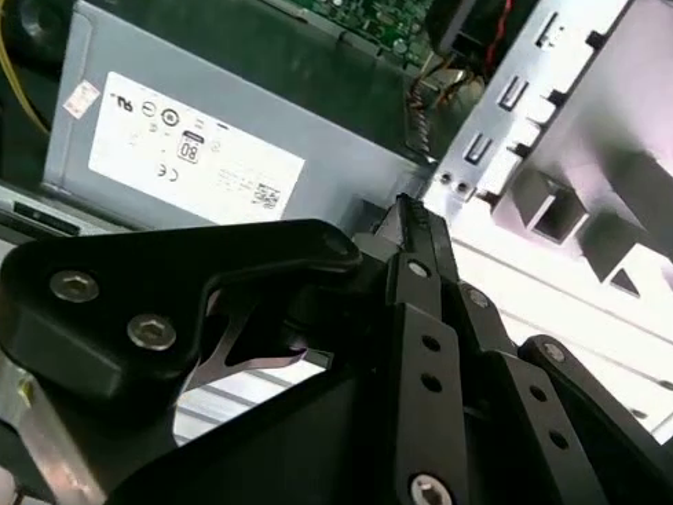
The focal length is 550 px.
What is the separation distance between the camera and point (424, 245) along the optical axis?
14.3cm

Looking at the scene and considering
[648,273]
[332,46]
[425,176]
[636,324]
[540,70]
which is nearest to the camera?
[540,70]

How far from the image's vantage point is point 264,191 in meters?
0.22

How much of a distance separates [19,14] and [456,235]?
1.033 feet

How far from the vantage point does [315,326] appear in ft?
0.38

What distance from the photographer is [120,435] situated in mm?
75

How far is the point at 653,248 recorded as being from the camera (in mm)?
346

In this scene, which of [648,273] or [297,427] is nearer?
[297,427]

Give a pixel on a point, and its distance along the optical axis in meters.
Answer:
[409, 208], 0.161 meters

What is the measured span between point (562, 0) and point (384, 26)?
0.17m

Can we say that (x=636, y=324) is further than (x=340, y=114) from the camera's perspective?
Yes

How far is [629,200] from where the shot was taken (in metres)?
0.34

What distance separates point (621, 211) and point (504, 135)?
0.759 ft

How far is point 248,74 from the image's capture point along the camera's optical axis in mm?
207

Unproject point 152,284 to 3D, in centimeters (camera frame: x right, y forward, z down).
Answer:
(-2.9, 8.6, 0.5)

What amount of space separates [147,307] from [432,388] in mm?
46

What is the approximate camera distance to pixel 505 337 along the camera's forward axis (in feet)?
0.39

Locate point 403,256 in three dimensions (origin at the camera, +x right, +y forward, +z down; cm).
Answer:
(1.6, 12.7, 0.1)
